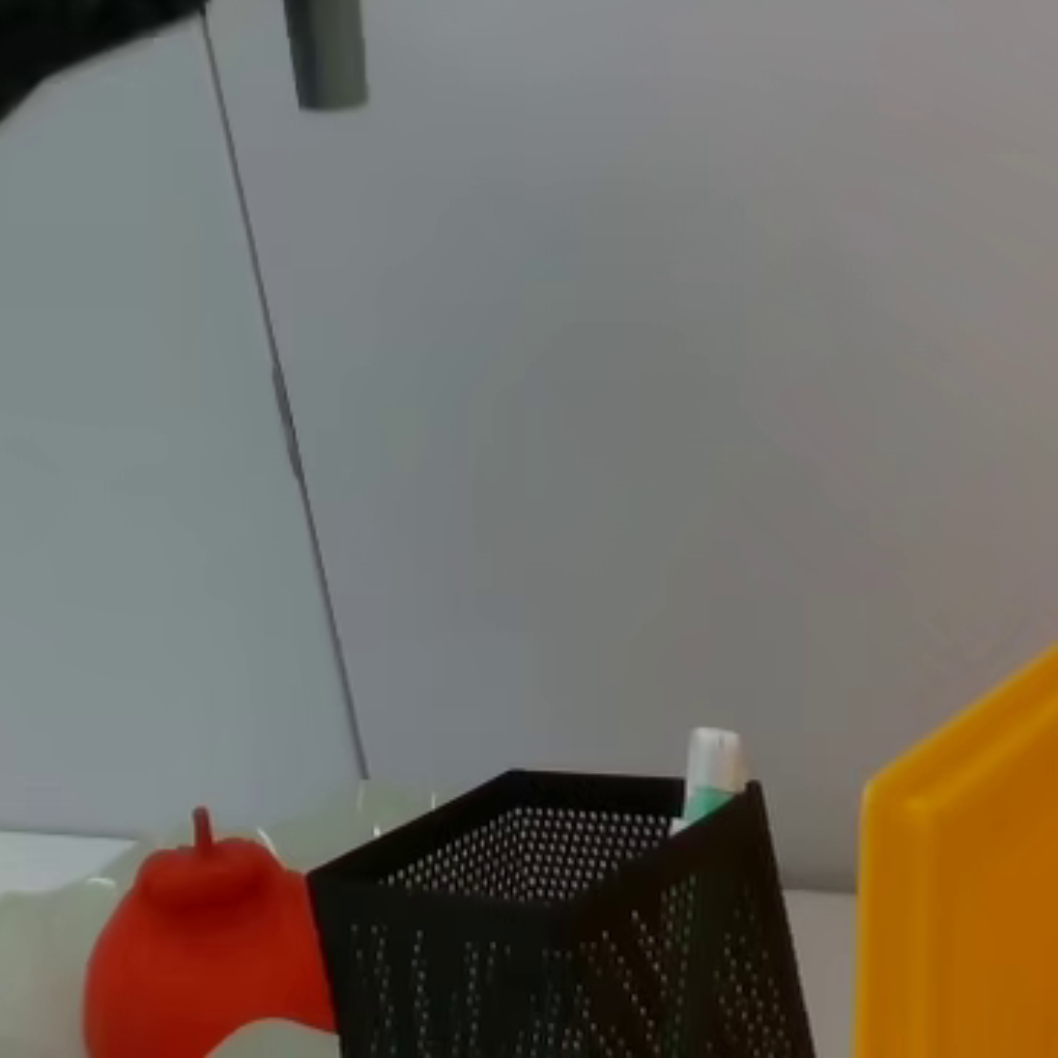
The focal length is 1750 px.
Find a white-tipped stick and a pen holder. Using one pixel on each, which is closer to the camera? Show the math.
White-tipped stick: pixel (708, 769), depth ≈ 36.7 cm
Pen holder: pixel (557, 929), depth ≈ 32.7 cm
Comparison: 32.7 < 36.7
Closer to the camera: pen holder
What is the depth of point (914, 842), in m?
0.314
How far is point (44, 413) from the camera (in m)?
0.837
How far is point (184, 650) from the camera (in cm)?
80.4
